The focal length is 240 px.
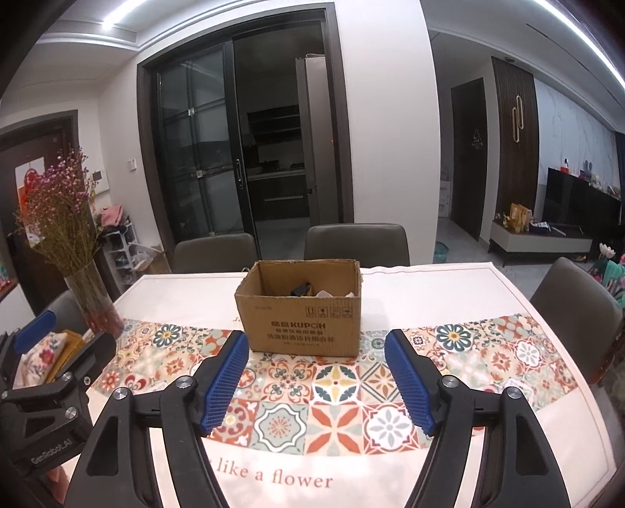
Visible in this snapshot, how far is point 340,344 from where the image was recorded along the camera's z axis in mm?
445

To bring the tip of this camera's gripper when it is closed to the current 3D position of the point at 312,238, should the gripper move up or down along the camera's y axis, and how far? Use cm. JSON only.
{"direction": "up", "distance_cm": 14.6}

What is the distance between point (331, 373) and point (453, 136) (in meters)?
3.84

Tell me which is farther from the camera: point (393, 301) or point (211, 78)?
point (211, 78)

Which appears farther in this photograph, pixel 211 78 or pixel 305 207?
pixel 305 207

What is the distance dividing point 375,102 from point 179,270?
139.2cm

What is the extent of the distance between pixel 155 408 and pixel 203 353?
19.79 inches

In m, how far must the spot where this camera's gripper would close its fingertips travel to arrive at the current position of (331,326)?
0.30

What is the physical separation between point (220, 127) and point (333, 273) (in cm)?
148.8

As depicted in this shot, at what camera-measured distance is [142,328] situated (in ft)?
1.88

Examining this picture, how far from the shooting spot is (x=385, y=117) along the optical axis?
120.5cm

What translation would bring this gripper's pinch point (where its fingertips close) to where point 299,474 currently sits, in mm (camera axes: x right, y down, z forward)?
(-27, 268, 132)

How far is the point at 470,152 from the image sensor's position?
2.46 metres

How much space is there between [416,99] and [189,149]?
1610mm

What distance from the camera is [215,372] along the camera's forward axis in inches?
3.25

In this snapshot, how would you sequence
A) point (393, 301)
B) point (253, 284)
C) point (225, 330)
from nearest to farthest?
point (253, 284)
point (225, 330)
point (393, 301)

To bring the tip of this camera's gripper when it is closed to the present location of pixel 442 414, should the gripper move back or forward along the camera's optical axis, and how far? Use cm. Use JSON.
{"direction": "back", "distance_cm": 6.7}

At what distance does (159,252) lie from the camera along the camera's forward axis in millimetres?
1698

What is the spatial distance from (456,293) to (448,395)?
2.140 feet

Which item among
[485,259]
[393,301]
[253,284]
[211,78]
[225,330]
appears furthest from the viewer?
[485,259]

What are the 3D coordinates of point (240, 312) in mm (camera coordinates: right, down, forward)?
(-146, 83, 444)

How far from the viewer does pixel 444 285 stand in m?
0.65

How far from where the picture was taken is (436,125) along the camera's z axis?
3.870ft

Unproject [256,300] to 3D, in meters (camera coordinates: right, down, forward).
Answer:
(-0.107, 0.056, 0.422)

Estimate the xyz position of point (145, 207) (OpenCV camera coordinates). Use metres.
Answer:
(-1.408, -0.510, 1.572)

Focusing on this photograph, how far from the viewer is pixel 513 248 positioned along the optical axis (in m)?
1.85
